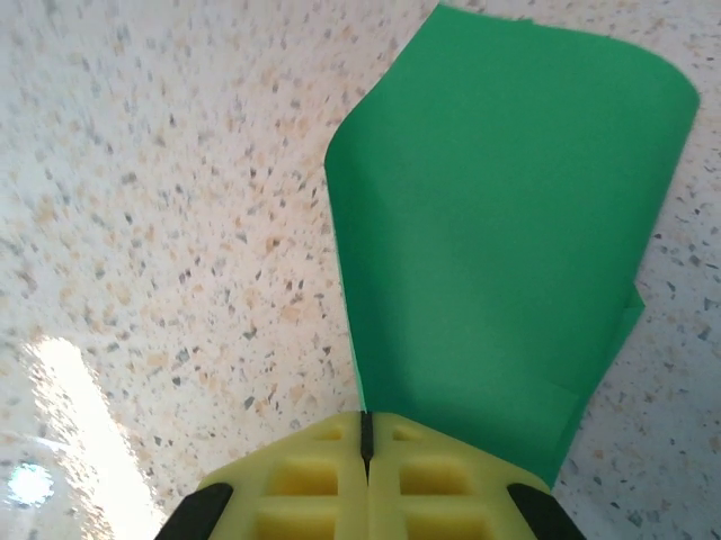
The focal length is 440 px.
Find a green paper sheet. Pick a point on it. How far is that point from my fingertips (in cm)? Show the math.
Where the fingertips would meet: pixel (368, 438), depth ≈ 9.3 cm
Green paper sheet: pixel (499, 173), depth ≈ 12.5 cm
Ahead = object depth − fingertip depth = 12.5 − 9.3 = 3.2 cm
Right of the fingertips ≈ 3.8 cm
Down from the fingertips ≈ -6.3 cm
Straight-line distance = √(ahead² + right² + down²) = √(3.2² + 3.8² + (-6.3)²) = 8.0 cm
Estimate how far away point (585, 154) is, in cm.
12.8
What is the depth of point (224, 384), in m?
0.110
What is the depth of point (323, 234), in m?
0.123
